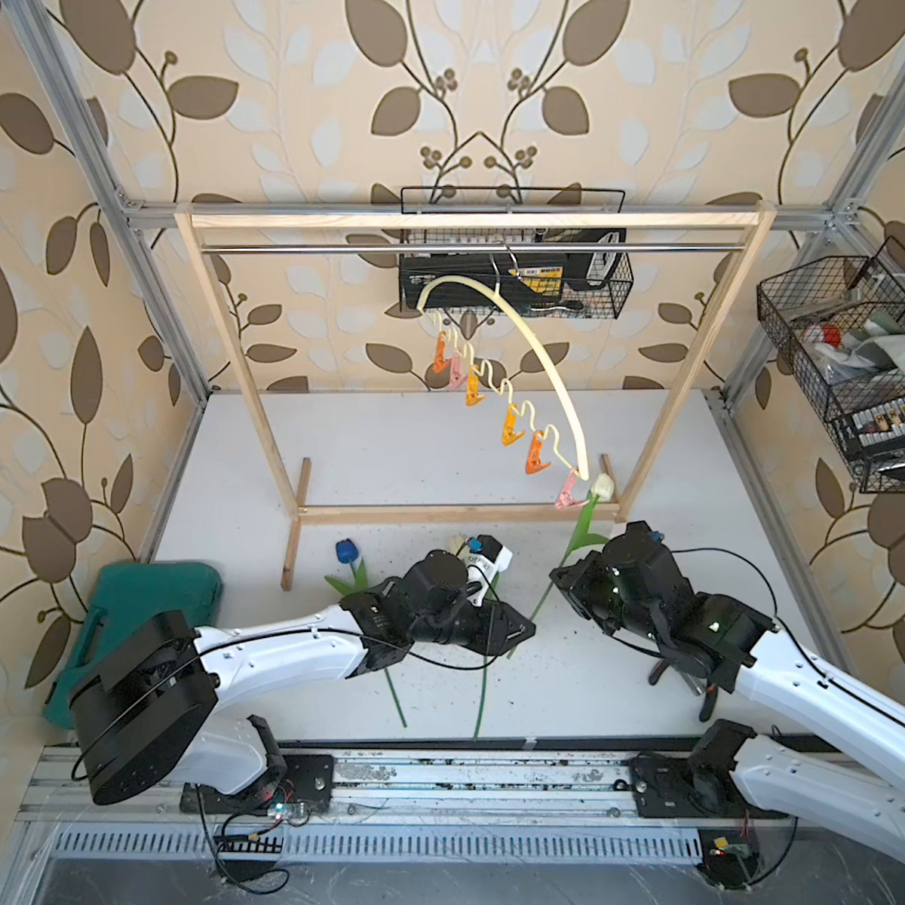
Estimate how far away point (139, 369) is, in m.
1.036
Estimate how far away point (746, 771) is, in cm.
61.8
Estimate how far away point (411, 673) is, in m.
0.855
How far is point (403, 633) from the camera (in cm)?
63.6
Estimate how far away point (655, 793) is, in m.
0.744
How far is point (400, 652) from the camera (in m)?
0.622
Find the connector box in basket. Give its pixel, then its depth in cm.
(872, 424), 70.9 cm
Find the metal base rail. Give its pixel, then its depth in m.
(409, 784), 0.767 m
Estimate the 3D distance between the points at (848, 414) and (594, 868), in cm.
67.5
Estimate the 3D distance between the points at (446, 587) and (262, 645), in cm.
20.8
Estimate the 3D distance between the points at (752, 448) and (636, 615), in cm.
75.2
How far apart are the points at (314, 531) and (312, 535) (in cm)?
0.8
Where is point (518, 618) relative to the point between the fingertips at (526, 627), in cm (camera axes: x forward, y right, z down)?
-3.6, -1.7, -2.3
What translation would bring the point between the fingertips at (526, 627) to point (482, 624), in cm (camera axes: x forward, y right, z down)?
-7.4, -6.8, -2.7
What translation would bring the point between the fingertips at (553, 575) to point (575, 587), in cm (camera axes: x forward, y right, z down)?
-11.1, 0.3, -1.0
